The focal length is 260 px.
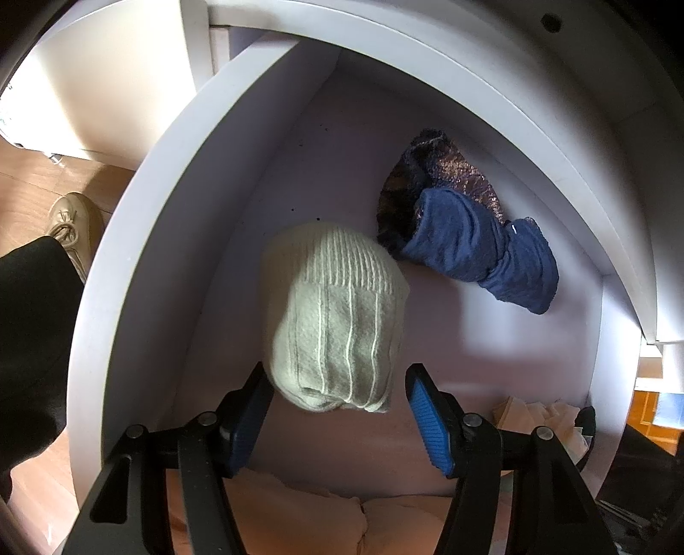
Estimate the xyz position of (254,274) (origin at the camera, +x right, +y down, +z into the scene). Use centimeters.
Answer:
(-4.2, -1.1, 12.6)

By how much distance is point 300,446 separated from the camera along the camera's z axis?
119 mm

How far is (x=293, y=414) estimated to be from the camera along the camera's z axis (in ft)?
0.40

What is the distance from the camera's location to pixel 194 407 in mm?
109

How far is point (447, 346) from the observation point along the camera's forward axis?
0.15m

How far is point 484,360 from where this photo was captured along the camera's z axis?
0.15m

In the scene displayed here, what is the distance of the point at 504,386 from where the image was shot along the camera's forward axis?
0.505ft

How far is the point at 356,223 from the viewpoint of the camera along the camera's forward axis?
0.14 m

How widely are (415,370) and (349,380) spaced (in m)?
0.03

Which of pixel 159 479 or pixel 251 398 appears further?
pixel 251 398

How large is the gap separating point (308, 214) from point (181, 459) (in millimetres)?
125

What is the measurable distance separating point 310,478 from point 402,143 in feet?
0.72

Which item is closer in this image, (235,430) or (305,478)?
(235,430)

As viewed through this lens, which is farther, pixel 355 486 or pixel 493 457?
pixel 355 486

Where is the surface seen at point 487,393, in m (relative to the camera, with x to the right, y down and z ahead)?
(0.100, 0.066, 0.149)

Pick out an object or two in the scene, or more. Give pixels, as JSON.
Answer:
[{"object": "white drawer", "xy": [128, 265]}, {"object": "pale green ribbed knit hat", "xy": [338, 316]}, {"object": "navy blue garment", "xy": [475, 252]}]

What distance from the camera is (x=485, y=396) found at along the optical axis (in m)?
0.15

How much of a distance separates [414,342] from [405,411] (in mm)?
40
